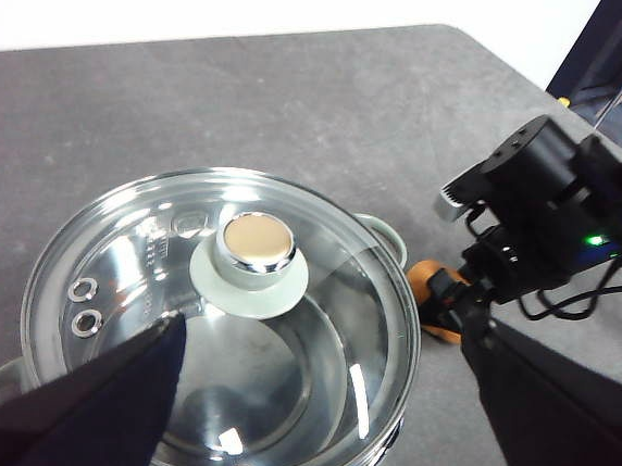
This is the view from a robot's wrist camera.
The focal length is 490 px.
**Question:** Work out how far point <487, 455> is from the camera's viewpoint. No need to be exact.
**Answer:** Roughly 44 centimetres.

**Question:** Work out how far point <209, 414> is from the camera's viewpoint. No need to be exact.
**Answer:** Roughly 39 centimetres.

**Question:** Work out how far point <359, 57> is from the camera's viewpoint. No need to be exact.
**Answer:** Roughly 91 centimetres.

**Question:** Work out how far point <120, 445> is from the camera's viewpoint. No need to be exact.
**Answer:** Roughly 10 centimetres.

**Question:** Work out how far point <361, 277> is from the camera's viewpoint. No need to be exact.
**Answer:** Roughly 39 centimetres.

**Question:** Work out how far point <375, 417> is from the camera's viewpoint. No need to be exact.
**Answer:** Roughly 31 centimetres.

